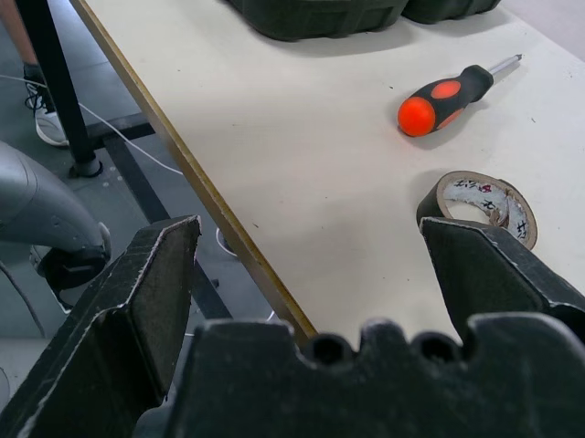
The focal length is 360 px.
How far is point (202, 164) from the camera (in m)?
0.20
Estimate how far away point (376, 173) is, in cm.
22.2
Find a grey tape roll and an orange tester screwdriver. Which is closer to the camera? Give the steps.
Grey tape roll: at (508, 212), depth ≈ 20.2 cm
Orange tester screwdriver: at (440, 102), depth ≈ 23.6 cm
Comparison: 20.2 < 23.6
Closer: grey tape roll
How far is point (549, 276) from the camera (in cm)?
6.3
